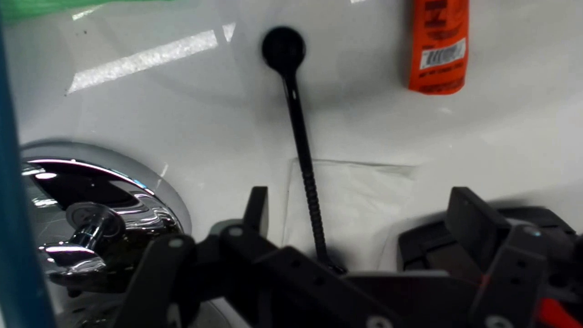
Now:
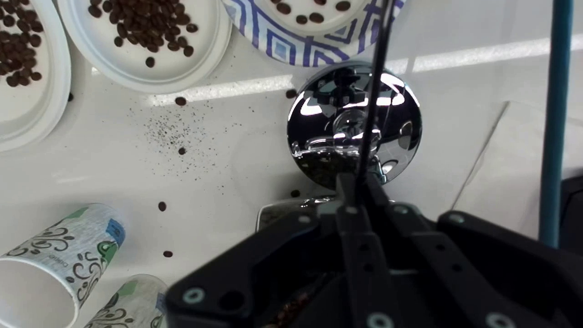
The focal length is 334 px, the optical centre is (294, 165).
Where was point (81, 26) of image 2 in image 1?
out of view
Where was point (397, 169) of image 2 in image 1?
hidden
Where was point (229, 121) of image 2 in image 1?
out of view
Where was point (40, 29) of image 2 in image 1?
out of view
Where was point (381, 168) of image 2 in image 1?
hidden
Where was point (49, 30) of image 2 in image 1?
out of view
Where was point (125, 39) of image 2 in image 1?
out of view
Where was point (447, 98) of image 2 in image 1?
[204, 166]
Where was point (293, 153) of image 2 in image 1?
hidden
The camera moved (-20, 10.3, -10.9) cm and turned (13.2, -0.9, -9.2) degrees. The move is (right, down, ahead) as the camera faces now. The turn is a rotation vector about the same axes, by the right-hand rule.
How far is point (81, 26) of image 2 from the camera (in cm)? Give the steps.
In image 1: out of view, so can't triangulate
Estimated depth ≈ 29.7 cm
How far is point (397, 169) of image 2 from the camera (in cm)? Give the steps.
In image 1: hidden, so can't triangulate
Estimated depth ≈ 33.0 cm
